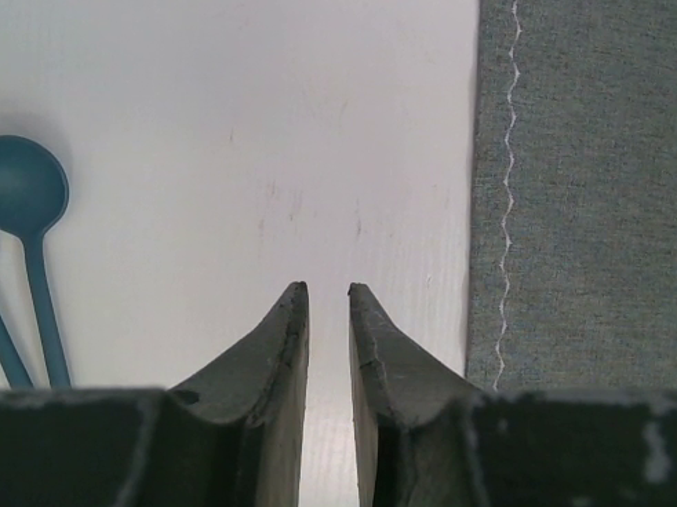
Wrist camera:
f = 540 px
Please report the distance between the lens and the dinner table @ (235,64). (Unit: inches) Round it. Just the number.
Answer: 10
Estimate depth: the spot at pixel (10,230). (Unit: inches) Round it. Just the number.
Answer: 9
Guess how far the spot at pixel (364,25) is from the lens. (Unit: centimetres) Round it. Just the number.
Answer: 26
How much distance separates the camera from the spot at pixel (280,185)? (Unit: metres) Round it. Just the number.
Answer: 0.26
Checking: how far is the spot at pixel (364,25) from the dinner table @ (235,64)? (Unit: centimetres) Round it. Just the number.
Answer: 7
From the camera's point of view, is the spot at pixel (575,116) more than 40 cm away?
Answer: No.
